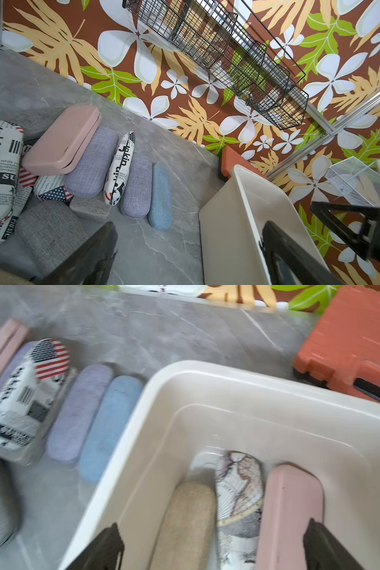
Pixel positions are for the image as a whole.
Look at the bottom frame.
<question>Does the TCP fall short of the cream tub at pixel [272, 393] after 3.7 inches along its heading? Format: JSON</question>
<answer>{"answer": true}</answer>
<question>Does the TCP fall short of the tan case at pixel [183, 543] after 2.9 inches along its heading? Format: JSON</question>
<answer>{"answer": true}</answer>
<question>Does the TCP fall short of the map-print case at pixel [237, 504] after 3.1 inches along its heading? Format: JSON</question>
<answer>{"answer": true}</answer>
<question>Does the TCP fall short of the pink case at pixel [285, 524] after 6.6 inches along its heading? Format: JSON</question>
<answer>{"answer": false}</answer>
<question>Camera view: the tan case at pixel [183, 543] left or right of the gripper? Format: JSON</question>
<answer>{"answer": "left"}</answer>
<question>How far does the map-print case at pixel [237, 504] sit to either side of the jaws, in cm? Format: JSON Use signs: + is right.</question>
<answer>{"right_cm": 3.7}</answer>
